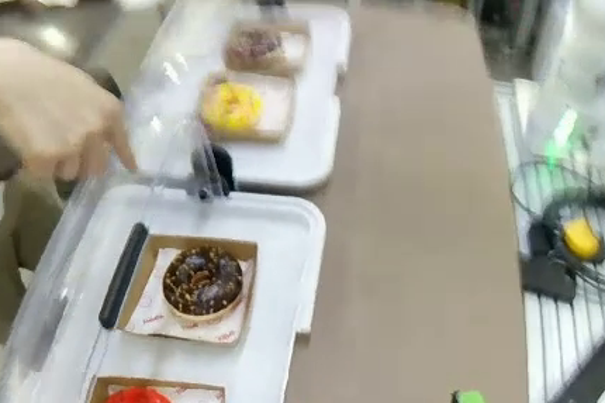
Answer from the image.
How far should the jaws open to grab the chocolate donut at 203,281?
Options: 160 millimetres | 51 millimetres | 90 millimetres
90 millimetres
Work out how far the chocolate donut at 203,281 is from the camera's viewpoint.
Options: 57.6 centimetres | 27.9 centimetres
57.6 centimetres
